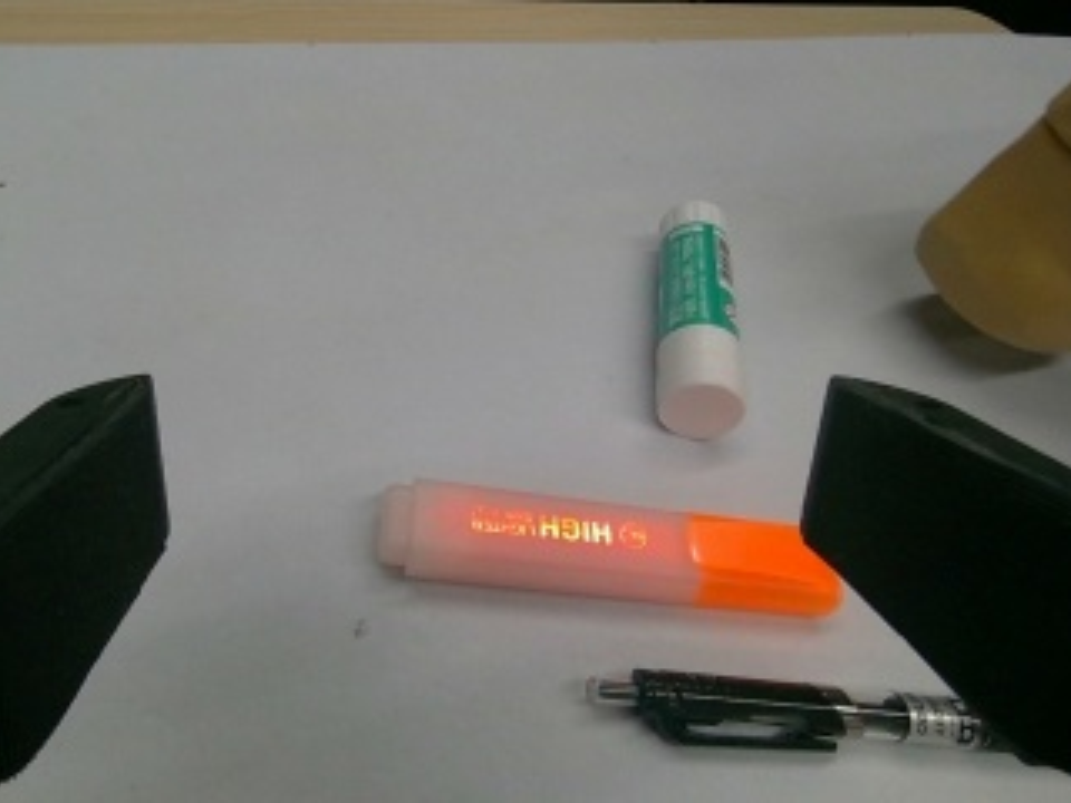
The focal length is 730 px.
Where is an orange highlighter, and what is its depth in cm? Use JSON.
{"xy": [597, 543], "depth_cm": 18.4}
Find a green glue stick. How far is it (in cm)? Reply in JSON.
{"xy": [697, 316], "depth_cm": 23.1}
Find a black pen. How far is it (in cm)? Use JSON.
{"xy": [768, 710], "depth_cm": 17.0}
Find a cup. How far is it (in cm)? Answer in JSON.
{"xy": [1049, 215], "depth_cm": 23.4}
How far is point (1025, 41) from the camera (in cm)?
51.6
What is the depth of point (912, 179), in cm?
36.0
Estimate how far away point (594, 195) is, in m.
0.305
